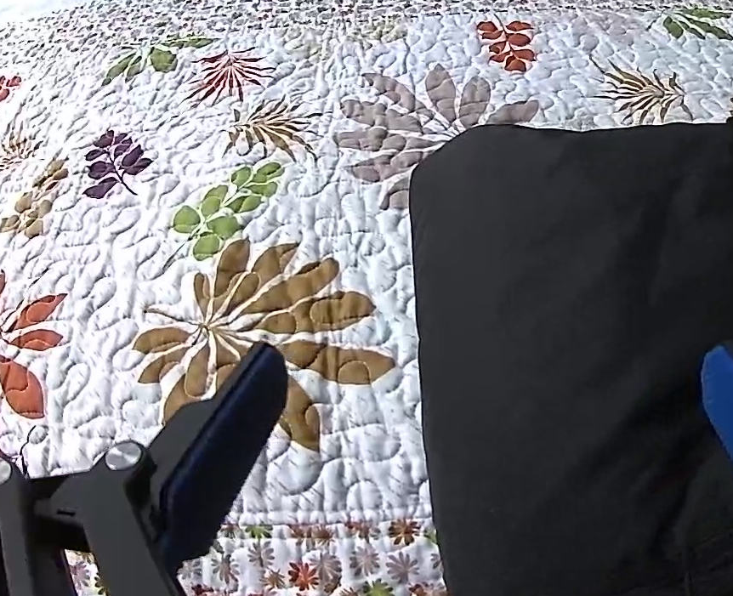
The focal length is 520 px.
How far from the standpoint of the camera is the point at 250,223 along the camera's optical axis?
1.096 ft

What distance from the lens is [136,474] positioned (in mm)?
78

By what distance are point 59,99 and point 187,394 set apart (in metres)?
0.411

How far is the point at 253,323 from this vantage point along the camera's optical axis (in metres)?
0.286

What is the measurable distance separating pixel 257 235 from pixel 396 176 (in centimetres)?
10.5

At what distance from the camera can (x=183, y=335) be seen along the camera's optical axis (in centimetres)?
28.4

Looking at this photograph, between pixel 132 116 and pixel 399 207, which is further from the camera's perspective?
pixel 132 116

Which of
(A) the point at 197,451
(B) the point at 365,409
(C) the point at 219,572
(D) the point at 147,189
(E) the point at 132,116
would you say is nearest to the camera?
(A) the point at 197,451

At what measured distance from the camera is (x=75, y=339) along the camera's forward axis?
0.290 m

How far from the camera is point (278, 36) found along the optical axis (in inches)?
19.60

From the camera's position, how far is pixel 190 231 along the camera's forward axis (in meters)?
0.335

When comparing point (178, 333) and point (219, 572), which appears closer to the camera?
point (219, 572)

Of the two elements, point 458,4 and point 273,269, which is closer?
point 273,269

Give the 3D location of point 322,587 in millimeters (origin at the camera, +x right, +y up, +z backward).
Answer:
(-26, -126, -204)

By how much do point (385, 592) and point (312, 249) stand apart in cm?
19.6

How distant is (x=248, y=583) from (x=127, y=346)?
149 millimetres

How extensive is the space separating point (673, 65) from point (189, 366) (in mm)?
485

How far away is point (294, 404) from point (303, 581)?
8.7cm

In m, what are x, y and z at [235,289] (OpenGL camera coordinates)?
(-0.077, 0.003, -0.301)

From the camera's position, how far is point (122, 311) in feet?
0.986

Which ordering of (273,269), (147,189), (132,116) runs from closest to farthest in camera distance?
1. (273,269)
2. (147,189)
3. (132,116)

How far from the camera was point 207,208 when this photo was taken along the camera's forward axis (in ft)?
1.138

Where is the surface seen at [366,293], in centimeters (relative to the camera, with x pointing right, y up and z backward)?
(0.0, 0.2, -29.3)
